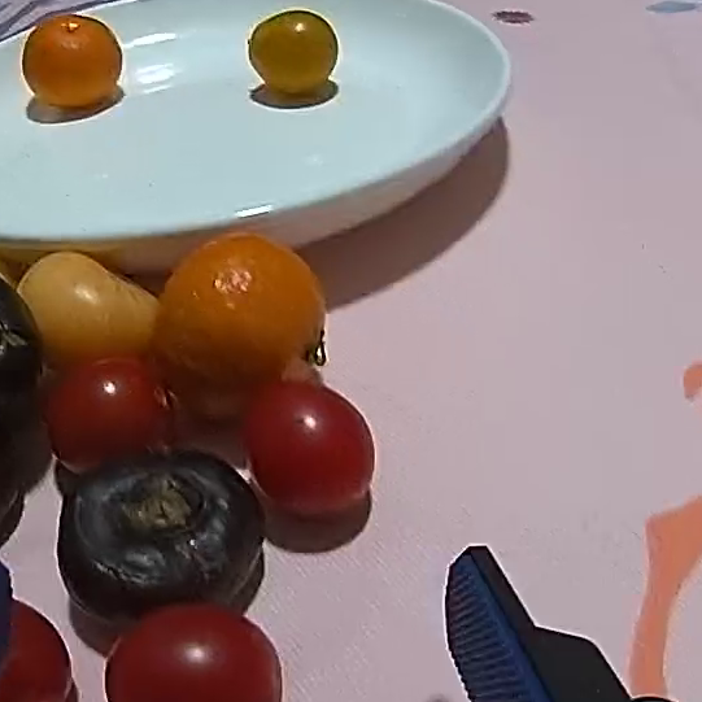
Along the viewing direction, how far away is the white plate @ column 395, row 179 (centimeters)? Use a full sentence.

In this image, the depth of the white plate @ column 395, row 179 is roughly 22.4 cm.

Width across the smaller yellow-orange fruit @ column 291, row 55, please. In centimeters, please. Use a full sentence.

The real-world width of the smaller yellow-orange fruit @ column 291, row 55 is close to 3.8 cm.

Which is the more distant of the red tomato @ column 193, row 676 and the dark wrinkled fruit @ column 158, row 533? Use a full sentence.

Comparing the red tomato @ column 193, row 676 with the dark wrinkled fruit @ column 158, row 533, the object at greater depth is the dark wrinkled fruit.

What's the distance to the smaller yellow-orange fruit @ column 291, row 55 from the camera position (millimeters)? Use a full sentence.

Along the camera's viewing axis, the smaller yellow-orange fruit @ column 291, row 55 is 326 mm out.

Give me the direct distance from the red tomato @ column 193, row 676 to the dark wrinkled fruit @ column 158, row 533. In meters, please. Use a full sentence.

The 3D distance between the red tomato @ column 193, row 676 and the dark wrinkled fruit @ column 158, row 533 comes to 0.035 m.

